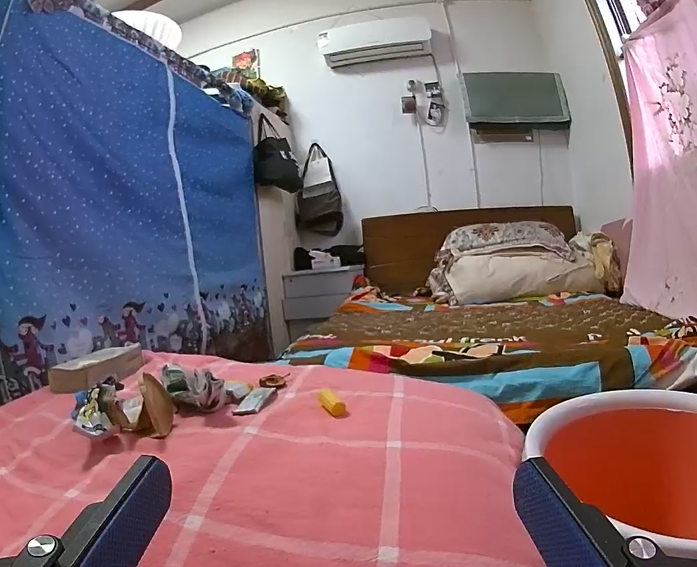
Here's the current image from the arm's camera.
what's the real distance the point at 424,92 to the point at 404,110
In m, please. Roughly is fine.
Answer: Around 0.2 m.
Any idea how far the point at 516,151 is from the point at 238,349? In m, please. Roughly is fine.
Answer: Around 2.1 m.
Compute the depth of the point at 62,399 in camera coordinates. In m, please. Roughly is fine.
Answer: Around 0.4 m.
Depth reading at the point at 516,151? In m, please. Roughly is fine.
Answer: Around 2.5 m.
